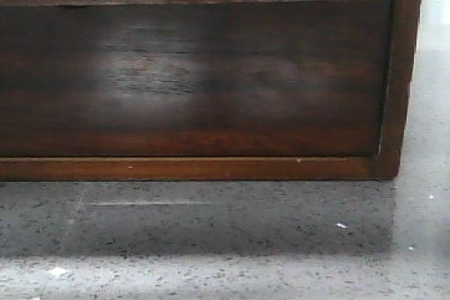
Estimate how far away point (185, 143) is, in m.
0.34
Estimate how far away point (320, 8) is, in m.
0.31
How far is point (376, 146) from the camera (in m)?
0.34
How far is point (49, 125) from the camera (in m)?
0.33
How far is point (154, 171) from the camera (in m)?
0.34
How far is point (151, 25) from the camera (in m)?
0.32
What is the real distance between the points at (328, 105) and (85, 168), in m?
0.14
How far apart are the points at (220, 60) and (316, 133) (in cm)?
6.6
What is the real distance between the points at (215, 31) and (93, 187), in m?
0.11
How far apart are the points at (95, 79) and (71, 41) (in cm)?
2.2
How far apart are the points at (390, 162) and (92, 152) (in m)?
0.17
